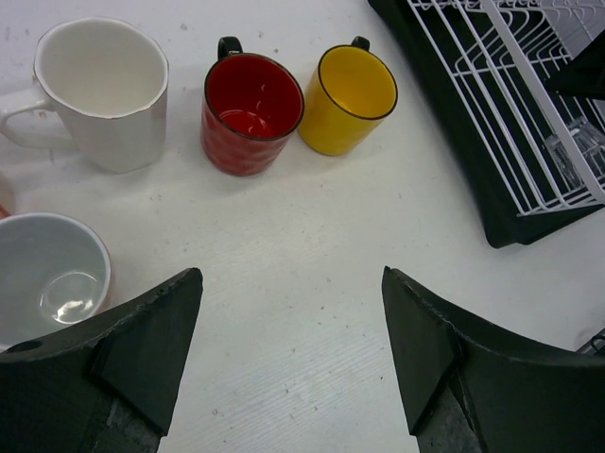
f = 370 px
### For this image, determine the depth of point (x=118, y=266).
0.322m.

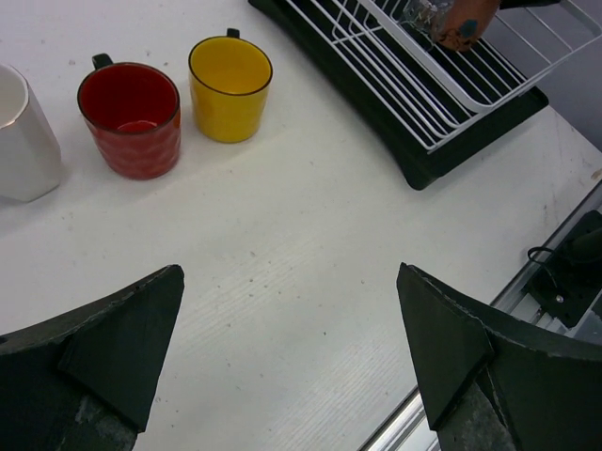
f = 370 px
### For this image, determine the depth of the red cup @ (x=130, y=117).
0.401m.

